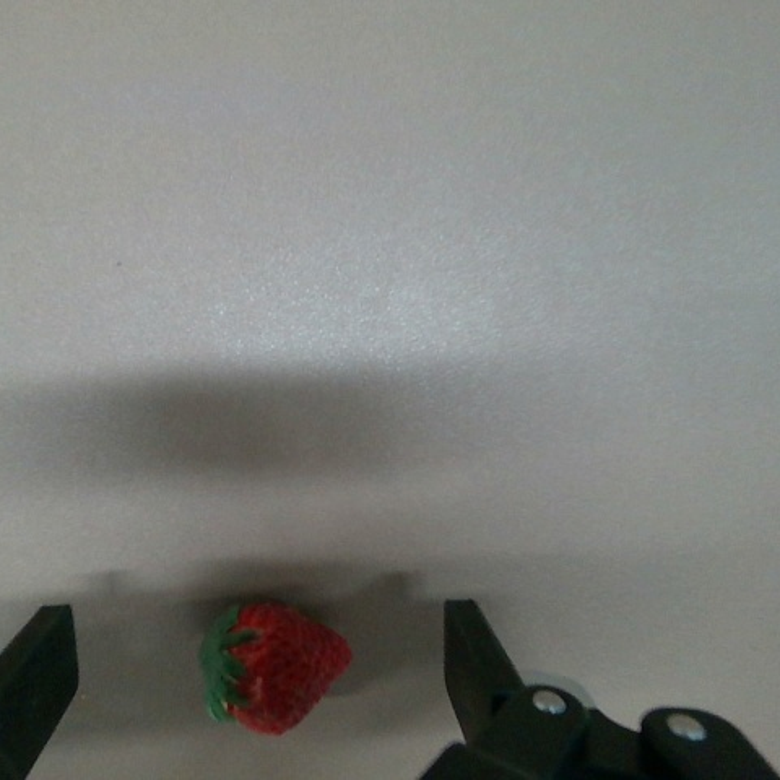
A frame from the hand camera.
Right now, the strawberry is 1 cm from the gripper tips.
